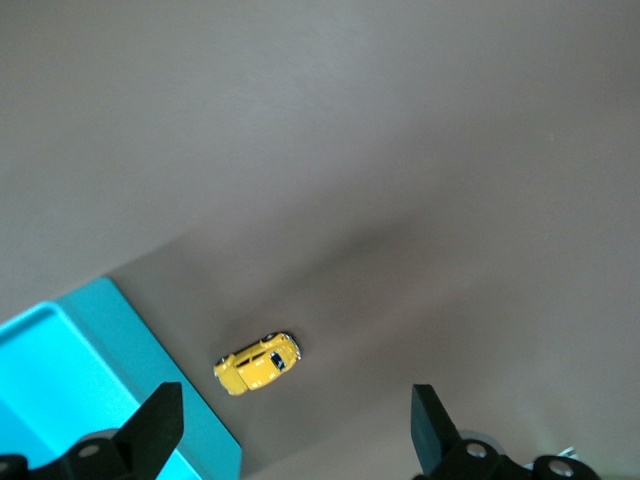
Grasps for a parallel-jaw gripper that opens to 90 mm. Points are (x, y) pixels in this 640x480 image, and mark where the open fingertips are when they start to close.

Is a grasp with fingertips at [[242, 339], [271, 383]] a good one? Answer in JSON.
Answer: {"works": true}

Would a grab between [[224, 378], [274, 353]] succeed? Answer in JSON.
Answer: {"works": false, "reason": "too_narrow"}

